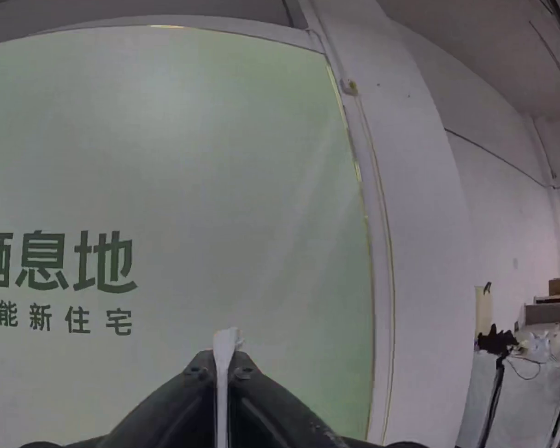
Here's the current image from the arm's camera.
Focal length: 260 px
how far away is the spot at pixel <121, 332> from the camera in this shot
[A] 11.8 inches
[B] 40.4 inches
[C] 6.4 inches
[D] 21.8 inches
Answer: A
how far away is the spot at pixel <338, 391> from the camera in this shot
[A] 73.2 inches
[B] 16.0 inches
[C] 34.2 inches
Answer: B
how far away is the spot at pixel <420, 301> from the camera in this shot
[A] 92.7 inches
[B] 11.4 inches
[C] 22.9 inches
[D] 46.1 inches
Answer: D
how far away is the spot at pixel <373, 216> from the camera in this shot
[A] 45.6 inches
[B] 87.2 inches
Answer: A
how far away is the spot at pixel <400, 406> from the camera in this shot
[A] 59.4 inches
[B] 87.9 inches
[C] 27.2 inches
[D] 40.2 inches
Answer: D
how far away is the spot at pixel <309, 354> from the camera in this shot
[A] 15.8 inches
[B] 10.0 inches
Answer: A
